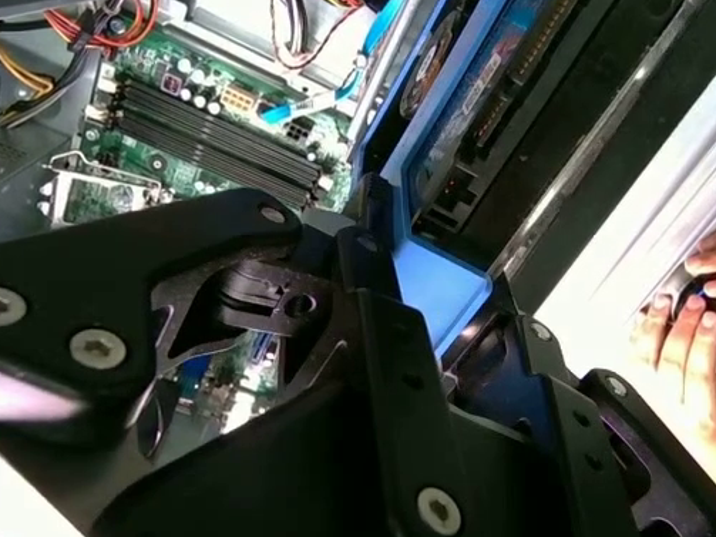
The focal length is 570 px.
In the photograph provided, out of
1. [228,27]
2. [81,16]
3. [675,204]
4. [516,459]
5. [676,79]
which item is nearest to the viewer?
[516,459]

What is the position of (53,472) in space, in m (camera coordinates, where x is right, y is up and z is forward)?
(-0.034, -0.023, 0.064)

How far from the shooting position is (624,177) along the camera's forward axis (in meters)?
0.209

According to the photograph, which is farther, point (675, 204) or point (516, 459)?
point (675, 204)

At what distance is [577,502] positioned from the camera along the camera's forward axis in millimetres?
74

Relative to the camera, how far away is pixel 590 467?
3.20 inches

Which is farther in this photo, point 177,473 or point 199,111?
point 199,111

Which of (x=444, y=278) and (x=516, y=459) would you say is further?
(x=444, y=278)

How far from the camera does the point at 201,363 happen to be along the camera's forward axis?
46.6 cm

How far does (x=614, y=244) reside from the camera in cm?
41.9

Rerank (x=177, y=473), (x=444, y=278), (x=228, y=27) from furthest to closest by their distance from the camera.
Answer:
(x=228, y=27) → (x=444, y=278) → (x=177, y=473)

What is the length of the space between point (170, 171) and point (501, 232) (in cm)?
30.4

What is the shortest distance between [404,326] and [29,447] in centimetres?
5.3

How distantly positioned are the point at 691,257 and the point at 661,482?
1.249 feet

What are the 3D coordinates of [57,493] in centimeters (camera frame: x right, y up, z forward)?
(-3.3, -2.5, 6.3)

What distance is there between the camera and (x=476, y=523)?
6.4 centimetres

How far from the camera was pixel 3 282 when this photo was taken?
68 millimetres

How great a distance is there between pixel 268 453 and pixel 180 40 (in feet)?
1.106

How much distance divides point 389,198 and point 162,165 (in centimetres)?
27.8

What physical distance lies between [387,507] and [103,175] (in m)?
0.370

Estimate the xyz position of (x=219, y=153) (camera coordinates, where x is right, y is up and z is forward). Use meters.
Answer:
(-0.089, 0.075, 0.372)

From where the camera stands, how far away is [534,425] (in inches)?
3.71

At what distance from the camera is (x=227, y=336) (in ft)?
0.344
